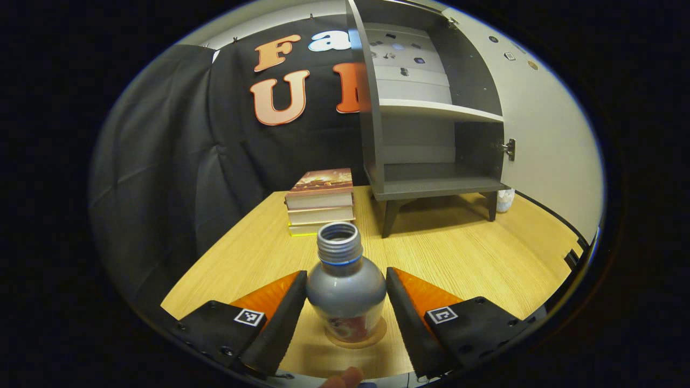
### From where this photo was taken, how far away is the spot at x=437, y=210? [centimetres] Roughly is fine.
48 centimetres

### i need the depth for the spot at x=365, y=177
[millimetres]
767 millimetres

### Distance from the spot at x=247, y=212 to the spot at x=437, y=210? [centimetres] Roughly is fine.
93 centimetres

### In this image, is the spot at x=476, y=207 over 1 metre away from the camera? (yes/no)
no

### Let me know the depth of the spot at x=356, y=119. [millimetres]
665 millimetres

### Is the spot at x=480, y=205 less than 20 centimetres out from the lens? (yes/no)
no

